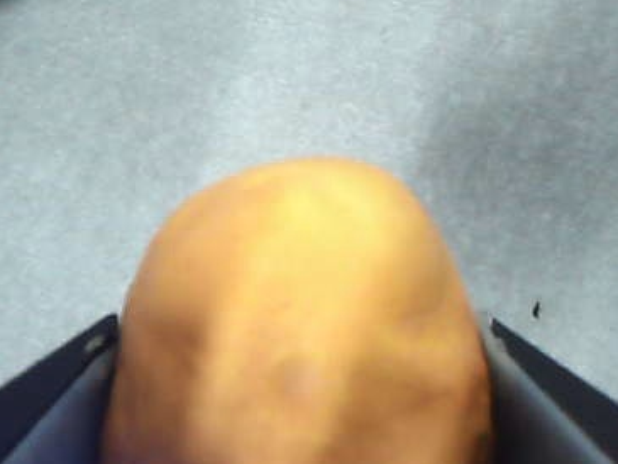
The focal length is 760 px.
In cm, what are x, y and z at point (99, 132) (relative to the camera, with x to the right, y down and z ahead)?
(-8.0, -3.8, 28.6)

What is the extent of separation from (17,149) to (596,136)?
215 mm

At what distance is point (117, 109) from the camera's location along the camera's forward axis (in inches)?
11.28

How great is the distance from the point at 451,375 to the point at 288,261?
2.7 centimetres

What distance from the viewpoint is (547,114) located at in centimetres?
27.7

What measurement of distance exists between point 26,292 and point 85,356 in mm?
190

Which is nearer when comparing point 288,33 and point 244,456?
point 244,456

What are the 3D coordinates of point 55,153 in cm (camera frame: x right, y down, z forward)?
(-9.6, -3.0, 28.7)

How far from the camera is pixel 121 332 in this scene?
0.391 feet

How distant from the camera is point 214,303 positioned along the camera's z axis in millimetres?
97

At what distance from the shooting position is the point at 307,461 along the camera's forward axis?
88 millimetres

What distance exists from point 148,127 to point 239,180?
181 millimetres

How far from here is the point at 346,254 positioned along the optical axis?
0.330ft

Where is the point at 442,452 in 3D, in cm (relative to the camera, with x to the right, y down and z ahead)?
(1.7, 2.8, 10.0)

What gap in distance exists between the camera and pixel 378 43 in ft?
0.924

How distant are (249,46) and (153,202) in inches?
2.72

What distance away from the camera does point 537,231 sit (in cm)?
27.6

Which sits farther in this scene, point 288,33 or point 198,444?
point 288,33

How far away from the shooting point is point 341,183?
0.110 metres

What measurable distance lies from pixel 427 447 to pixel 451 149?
19.3cm
